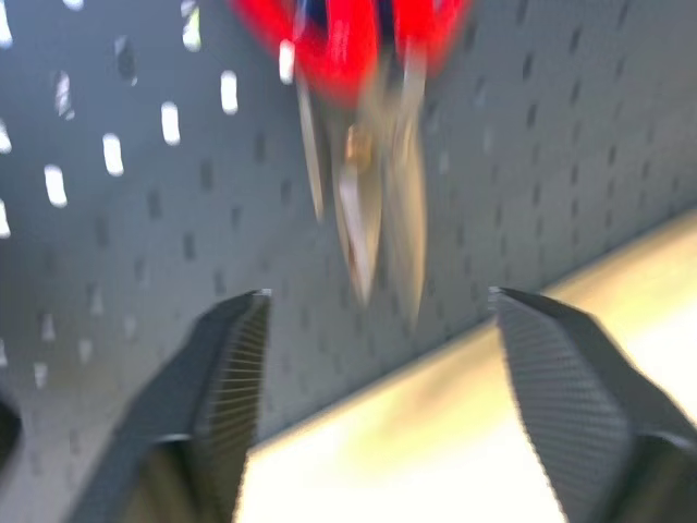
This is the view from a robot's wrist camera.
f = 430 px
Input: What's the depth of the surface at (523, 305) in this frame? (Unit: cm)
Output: About 9.2 cm.
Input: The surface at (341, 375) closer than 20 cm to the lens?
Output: No
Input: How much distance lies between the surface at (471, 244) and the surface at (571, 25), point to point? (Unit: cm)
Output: It comes to 11.0 cm.
